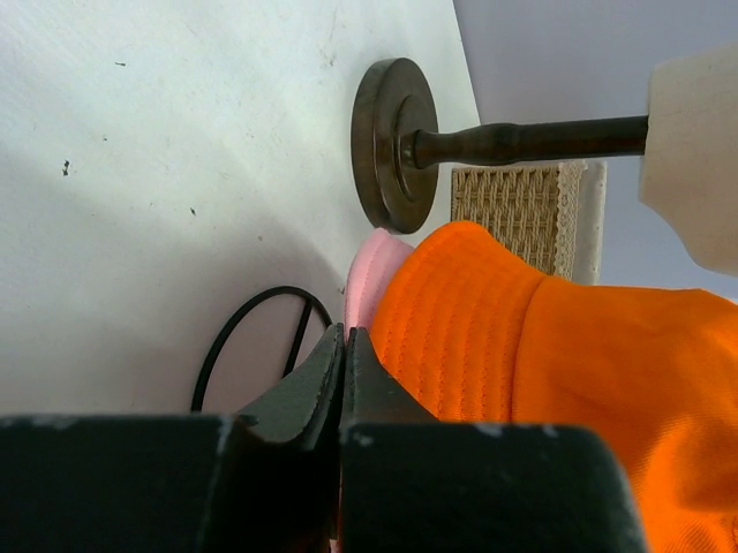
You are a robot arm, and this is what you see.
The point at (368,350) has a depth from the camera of 4.6 inches.
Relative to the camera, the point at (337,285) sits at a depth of 13.8 inches.
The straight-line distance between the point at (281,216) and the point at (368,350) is 7.2 inches.
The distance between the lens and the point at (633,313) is 6.4 inches.
